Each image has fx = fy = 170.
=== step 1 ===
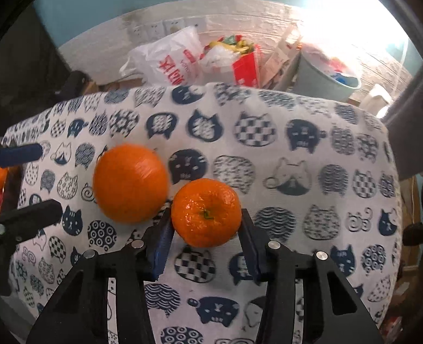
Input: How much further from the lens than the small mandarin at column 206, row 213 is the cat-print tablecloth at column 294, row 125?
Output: 5.6 cm
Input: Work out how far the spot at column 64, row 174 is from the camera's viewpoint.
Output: 16.6 cm
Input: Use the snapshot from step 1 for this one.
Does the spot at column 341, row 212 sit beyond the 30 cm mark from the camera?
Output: No
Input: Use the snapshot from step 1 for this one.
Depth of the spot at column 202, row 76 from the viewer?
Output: 58.0 cm
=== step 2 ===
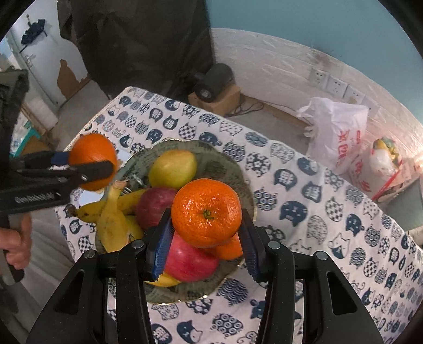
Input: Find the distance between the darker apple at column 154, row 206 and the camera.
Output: 20.0 cm
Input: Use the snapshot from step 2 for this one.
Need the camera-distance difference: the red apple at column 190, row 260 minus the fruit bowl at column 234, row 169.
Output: -7.0 cm
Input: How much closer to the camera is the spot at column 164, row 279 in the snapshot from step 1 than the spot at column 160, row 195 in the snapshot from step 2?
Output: 7.6 cm
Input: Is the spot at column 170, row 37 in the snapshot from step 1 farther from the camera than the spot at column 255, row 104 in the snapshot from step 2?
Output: No
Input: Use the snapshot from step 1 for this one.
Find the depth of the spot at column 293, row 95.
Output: 16.5 cm
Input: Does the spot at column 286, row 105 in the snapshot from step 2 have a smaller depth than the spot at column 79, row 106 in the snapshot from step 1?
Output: No
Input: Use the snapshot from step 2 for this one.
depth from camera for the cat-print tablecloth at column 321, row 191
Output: 21.6 cm
